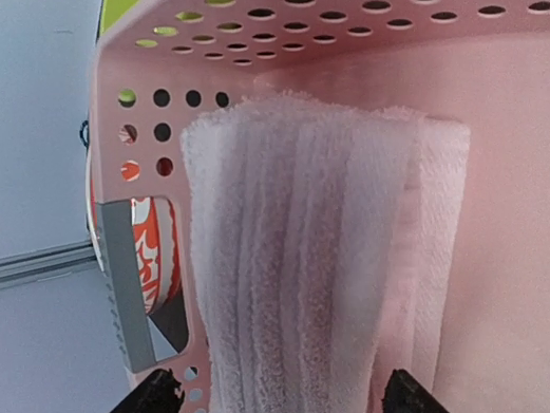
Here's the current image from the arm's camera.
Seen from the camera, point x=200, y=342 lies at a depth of 16.6 centimetres.
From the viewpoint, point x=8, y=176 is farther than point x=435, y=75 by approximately 25.3 centimetres.
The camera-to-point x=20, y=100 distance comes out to 34.2 centimetres.
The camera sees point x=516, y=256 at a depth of 10.3 centimetres.
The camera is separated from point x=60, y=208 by 44.1 centimetres.
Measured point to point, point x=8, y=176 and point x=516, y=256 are 50.4 centimetres apart.
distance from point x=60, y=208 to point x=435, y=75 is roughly 48.9 centimetres
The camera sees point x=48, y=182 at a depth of 41.1 centimetres.
